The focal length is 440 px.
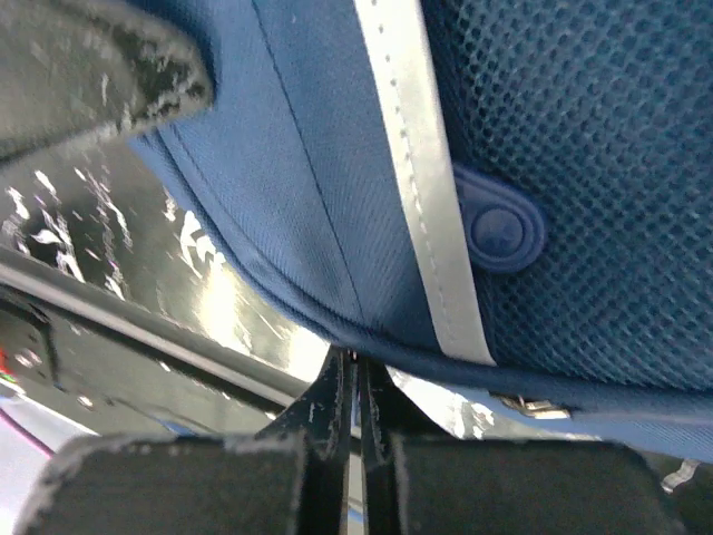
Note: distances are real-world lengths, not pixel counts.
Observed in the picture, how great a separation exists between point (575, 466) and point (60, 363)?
1.336 ft

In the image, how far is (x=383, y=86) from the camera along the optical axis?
78 mm

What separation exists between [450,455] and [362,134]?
68 millimetres

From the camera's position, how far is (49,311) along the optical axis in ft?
1.010

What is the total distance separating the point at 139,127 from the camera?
3.13 inches

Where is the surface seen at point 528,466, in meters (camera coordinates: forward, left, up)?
(0.036, -0.014, -0.016)

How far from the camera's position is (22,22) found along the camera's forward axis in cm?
6.6

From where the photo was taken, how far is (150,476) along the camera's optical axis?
35 millimetres

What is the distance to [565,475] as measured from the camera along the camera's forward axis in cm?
3.5

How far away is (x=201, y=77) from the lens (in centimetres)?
8.6

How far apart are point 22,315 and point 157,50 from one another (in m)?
0.331

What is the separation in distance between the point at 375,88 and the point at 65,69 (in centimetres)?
5.1

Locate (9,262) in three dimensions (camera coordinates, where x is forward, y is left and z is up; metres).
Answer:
(0.302, 0.247, 0.007)

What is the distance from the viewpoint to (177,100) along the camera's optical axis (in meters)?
0.084

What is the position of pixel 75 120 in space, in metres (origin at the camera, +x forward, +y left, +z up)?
(0.074, 0.049, 0.026)

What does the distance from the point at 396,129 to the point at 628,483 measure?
6.8 cm

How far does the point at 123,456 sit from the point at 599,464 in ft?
0.129

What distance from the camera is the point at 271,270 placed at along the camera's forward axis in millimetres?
128
